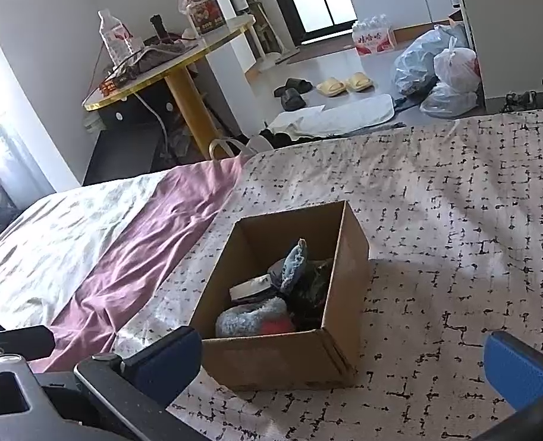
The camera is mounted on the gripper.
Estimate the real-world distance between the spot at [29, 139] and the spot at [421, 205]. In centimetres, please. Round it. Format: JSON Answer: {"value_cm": 180}
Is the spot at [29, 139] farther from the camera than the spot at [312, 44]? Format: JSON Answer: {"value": false}
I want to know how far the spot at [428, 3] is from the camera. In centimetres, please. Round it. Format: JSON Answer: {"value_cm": 242}
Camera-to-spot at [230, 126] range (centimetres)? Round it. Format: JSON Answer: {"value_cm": 209}
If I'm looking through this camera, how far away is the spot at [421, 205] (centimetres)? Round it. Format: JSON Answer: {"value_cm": 62}
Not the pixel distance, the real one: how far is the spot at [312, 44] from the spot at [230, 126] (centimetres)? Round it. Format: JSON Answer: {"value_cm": 165}
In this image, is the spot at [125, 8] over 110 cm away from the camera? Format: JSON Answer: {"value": true}
